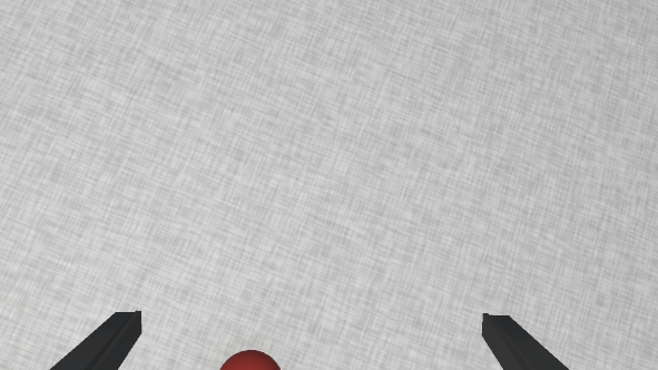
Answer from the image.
To aim directly at the spot at column 209, row 136, the end effector must shift, in its own camera frame, up.
To reach the spot at column 209, row 136, the hand has to go left.
In the gripper's forward direction, the gap from the tips to the spot at column 322, row 235 measures 7.9 inches.
The arm's lateral step to align the jaws with the spot at column 22, row 291 is 6.9 inches to the left.
